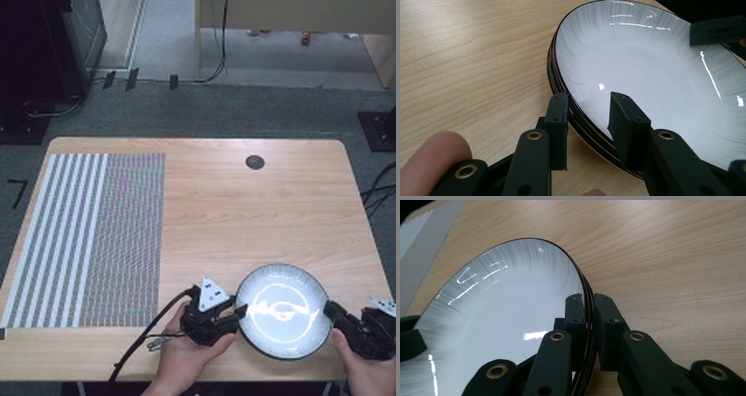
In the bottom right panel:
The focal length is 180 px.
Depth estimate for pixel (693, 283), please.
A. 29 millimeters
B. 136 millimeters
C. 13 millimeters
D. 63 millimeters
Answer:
B
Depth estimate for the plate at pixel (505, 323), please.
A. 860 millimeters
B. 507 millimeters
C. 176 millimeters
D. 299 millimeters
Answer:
C
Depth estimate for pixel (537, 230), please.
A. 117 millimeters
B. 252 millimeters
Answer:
B
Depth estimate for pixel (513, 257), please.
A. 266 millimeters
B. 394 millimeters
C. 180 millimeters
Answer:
C
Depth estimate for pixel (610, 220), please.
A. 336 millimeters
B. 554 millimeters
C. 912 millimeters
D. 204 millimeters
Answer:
D
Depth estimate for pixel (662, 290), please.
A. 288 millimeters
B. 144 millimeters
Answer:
B
